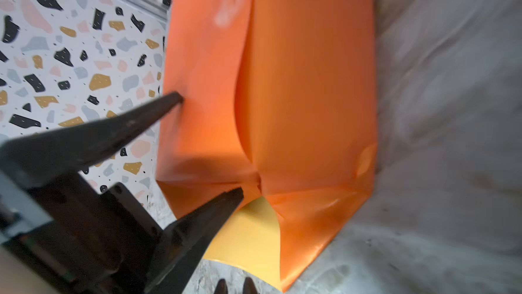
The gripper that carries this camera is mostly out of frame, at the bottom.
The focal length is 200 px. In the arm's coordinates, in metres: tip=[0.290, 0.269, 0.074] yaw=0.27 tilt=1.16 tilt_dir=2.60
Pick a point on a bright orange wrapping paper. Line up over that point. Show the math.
Bright orange wrapping paper: pixel (271, 128)
Where the gripper would land: (311, 276)
Gap right in the picture ≈ 0.043 m (measured in the arm's xy plane; from this camera angle, the point appears left of the landing spot)
Gap up in the picture ≈ 0.055 m
Picture right, in the arm's axes = (cos(yaw), sin(yaw)) = (cos(0.27), sin(0.27)) = (0.964, 0.267)
Picture up, in the arm's axes = (-sin(yaw), cos(yaw)) = (-0.267, 0.964)
Move = gap right · picture right + gap up · picture up = 0.043 · (0.964, 0.267) + 0.055 · (-0.267, 0.964) = (0.027, 0.065) m
Goal = tip + move = (0.290, 0.269) + (0.027, 0.065) = (0.317, 0.334) m
Distance to move = √(0.027² + 0.065²) = 0.070 m
Lined up before the move (within 0.02 m)? 0.070 ≥ 0.02, so no
